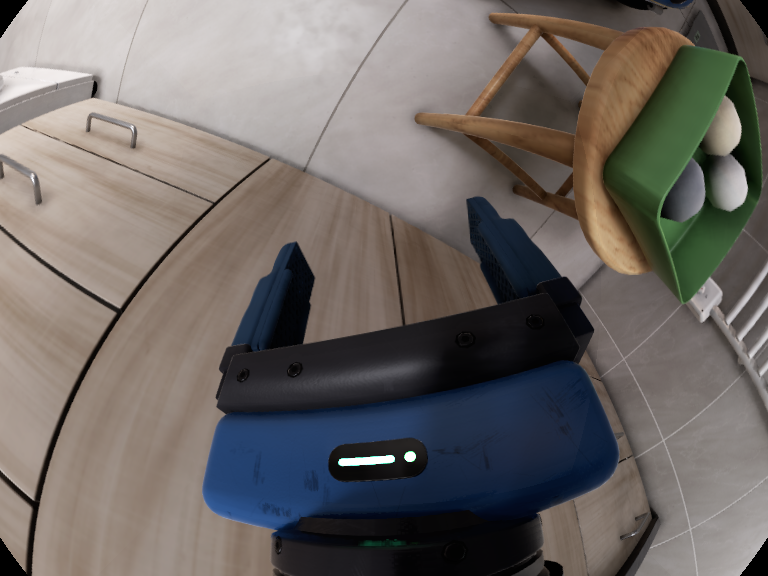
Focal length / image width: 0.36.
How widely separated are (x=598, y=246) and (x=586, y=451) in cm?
26.2

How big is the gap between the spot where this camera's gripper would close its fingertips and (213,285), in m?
0.178

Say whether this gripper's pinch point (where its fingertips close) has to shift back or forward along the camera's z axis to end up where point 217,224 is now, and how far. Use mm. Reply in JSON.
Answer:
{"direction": "forward", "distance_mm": 128}

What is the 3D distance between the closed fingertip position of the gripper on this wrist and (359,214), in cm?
36.4

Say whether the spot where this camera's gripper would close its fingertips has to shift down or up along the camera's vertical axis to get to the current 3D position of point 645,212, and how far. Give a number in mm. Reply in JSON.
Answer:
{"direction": "up", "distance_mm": 26}

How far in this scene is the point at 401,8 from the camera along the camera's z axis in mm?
350

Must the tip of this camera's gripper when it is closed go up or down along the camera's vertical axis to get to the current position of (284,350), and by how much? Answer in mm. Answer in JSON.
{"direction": "down", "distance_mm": 44}

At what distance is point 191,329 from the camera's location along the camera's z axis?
184 millimetres

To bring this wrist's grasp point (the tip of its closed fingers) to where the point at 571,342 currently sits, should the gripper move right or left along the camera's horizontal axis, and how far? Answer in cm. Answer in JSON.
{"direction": "right", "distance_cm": 4.2}

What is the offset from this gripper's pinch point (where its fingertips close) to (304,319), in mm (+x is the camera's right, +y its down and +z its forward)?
(-40, 42, -18)

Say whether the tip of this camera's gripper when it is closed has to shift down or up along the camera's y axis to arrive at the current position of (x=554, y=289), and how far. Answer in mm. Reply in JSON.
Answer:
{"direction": "down", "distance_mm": 27}

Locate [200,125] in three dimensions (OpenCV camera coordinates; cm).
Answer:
(-43.7, -38.7, 47.5)

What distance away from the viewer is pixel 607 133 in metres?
0.142

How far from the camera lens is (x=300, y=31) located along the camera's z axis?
0.372 m

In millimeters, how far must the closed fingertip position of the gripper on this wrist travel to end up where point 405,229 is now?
423

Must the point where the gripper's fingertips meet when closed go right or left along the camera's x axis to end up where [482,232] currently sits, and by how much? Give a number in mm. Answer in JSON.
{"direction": "right", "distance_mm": 42}

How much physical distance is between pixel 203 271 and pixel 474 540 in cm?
28.0

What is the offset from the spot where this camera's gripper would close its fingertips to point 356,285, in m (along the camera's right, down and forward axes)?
(-0.035, 0.024, 0.191)

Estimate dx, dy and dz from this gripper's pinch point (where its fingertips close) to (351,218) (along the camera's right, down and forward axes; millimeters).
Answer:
(-57, -94, 315)

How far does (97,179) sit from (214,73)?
1.294ft
